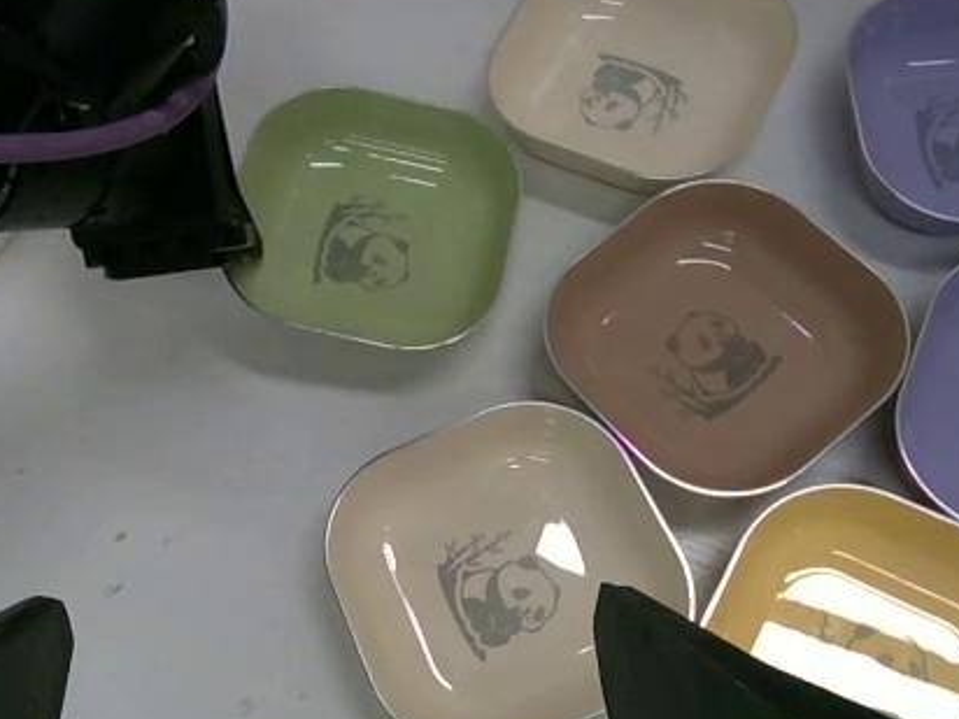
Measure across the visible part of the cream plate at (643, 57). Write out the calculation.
True size ≈ 14.7 cm
Opposite edges: (511, 17), (767, 108)
Size in pixels = sqrt((767 - 511)^2 + (108 - 17)^2) = 272 px
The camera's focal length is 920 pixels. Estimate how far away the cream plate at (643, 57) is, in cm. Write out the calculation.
Depth = focal length * true size / size in pixels = 920 * 14.7 / 272 = 49.7 cm
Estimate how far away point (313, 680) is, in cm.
42.6
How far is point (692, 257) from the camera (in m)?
0.46
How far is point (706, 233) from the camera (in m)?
0.46
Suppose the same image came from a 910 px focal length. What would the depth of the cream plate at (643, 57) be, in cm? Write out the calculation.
Depth = focal length * true size / size in pixels = 910 * 14.7 / 272 = 49.2 cm
